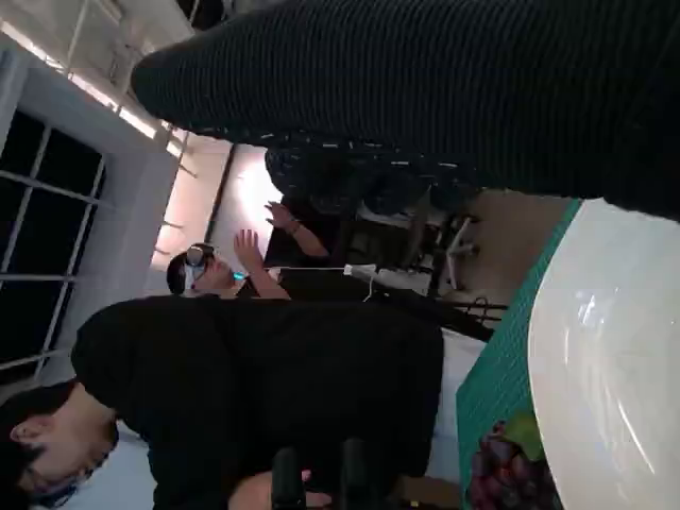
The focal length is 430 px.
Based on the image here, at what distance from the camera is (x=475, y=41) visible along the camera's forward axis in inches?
2.42

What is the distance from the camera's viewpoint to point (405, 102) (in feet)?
0.22

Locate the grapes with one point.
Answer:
(510, 470)

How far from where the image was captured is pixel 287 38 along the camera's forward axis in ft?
0.24

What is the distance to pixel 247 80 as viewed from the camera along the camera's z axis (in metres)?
0.08

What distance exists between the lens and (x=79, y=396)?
0.68 m

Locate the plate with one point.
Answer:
[616, 351]

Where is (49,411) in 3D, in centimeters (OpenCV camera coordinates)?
(-47.1, 25.7, 69.2)

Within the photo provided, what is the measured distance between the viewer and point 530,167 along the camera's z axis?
0.06 meters

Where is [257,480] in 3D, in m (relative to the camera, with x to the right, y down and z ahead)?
(-0.106, 0.296, 0.553)

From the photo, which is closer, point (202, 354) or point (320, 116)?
point (320, 116)

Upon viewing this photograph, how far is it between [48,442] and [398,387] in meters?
0.55

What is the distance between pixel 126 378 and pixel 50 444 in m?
0.20

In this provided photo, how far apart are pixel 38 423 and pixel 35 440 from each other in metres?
0.02

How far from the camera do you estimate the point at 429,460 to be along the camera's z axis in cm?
68.7

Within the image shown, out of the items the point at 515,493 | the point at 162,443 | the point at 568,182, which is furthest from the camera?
the point at 162,443

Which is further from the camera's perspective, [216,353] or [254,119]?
[216,353]

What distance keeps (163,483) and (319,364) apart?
0.864 feet

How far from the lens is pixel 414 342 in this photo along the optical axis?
0.72 meters
